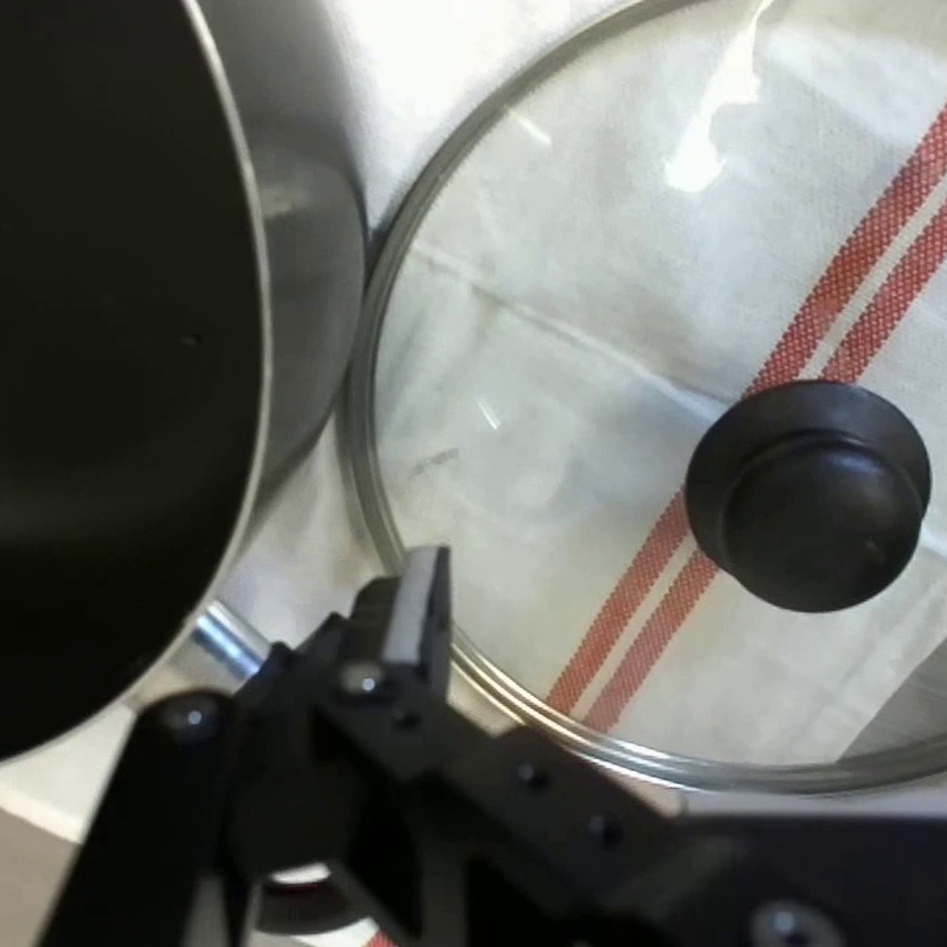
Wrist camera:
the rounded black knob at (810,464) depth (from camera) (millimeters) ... 222
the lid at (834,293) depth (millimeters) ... 256
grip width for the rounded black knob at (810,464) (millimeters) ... 56
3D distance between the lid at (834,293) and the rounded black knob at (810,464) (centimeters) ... 6
